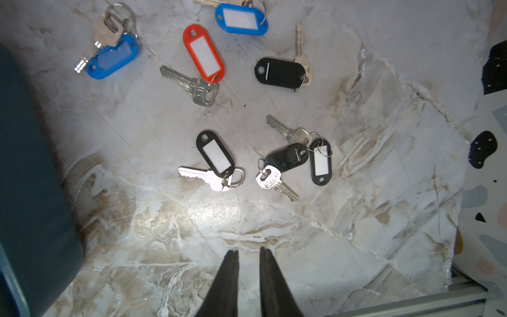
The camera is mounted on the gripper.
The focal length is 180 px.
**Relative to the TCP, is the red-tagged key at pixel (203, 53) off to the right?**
no

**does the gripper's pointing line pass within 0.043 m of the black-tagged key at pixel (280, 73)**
no

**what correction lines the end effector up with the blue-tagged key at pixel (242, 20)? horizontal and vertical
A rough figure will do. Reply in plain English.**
0.01 m left and 0.12 m up in the end effector's frame.

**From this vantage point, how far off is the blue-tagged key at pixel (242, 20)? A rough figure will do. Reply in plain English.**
Close to 0.15 m.

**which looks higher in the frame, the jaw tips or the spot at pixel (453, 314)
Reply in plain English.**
In the frame, the jaw tips appear higher than the spot at pixel (453, 314).

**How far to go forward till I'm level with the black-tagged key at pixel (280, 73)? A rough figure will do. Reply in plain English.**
Close to 0.12 m.

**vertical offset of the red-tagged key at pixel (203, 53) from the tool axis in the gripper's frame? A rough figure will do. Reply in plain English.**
0.09 m up.

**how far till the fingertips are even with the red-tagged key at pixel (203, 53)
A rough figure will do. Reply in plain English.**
About 0.12 m.

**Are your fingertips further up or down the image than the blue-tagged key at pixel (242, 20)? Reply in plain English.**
In the image, the fingertips appear further down.

